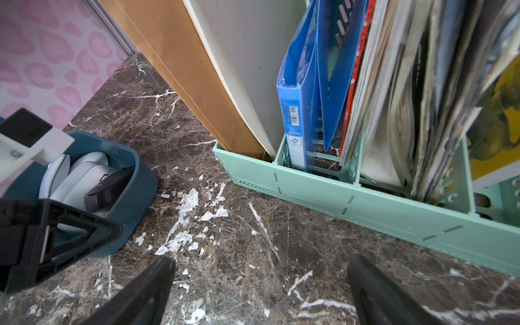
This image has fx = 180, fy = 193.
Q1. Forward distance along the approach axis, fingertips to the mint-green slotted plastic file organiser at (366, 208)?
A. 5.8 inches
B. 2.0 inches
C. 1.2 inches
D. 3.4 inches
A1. D

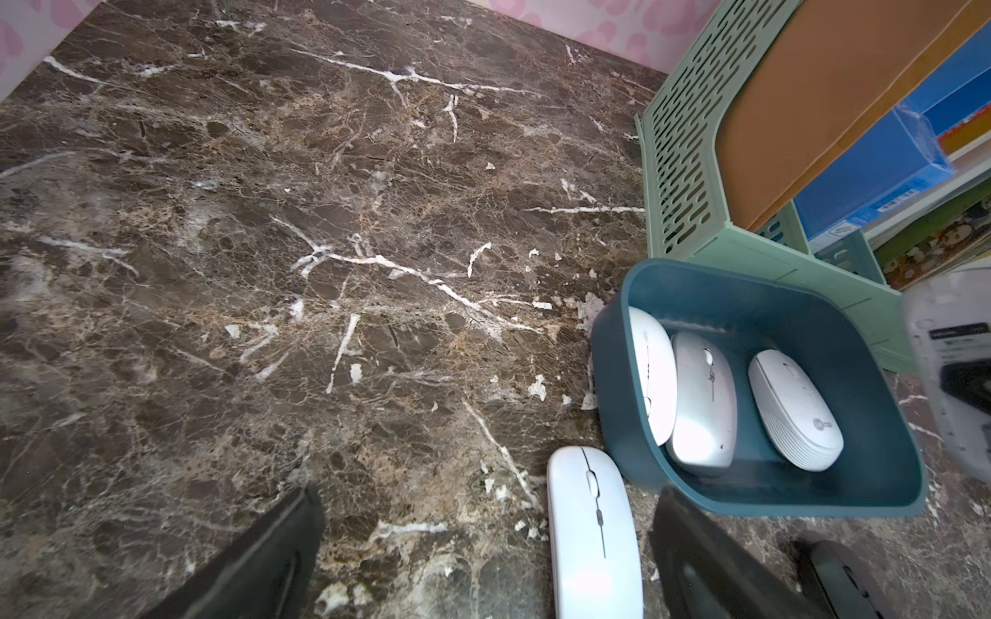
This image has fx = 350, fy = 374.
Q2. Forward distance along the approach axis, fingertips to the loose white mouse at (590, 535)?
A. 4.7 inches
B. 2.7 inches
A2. B

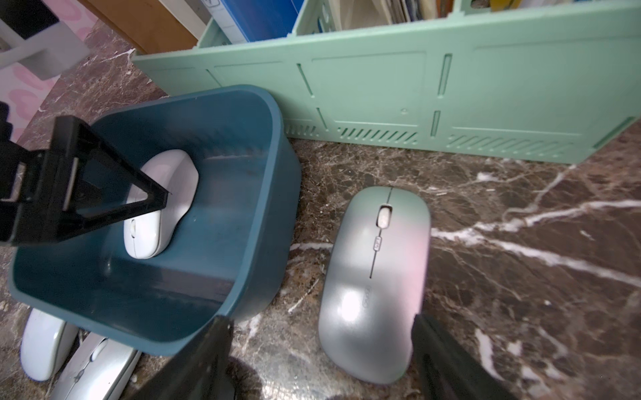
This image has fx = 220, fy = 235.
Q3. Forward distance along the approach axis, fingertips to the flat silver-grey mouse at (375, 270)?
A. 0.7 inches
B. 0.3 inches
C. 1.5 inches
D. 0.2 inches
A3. C

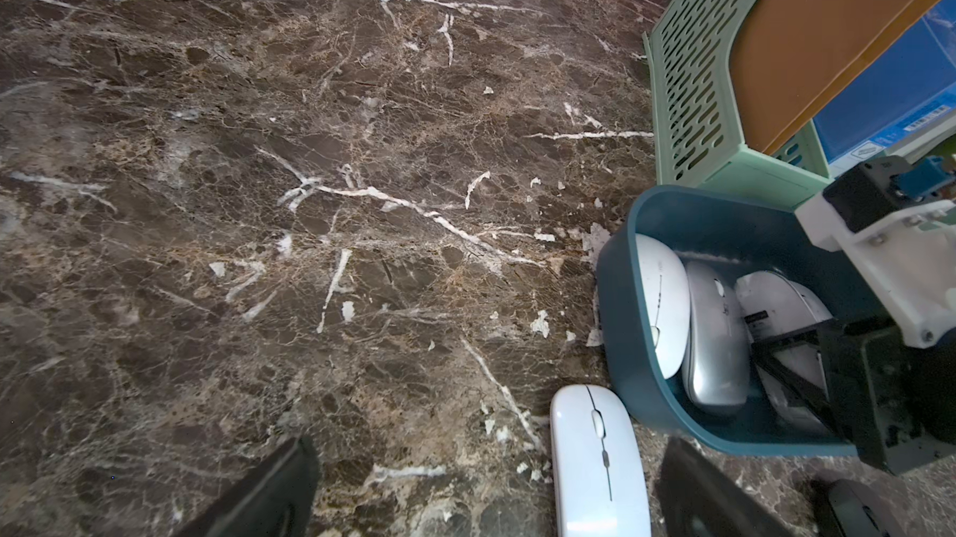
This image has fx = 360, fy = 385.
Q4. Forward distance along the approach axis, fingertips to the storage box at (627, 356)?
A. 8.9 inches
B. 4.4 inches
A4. B

